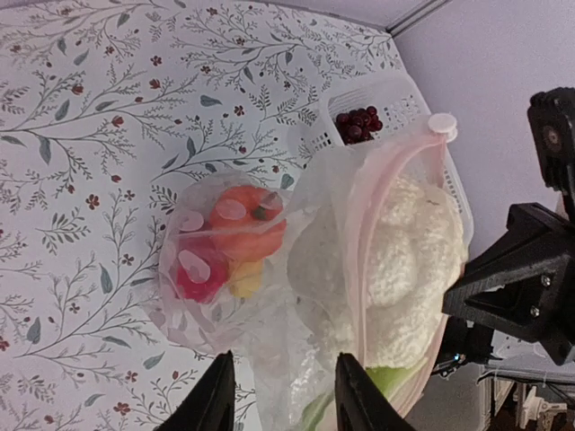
Estimate depth: the surface at [177, 308].
A) 6.6 inches
B) 13.4 inches
C) 3.2 inches
D) 1.6 inches
B
Estimate depth: the surface at [436, 329].
A) 4.8 inches
B) 3.1 inches
C) 2.1 inches
A
Estimate depth: the surface at [397, 221].
A) 2.3 inches
B) 4.7 inches
B
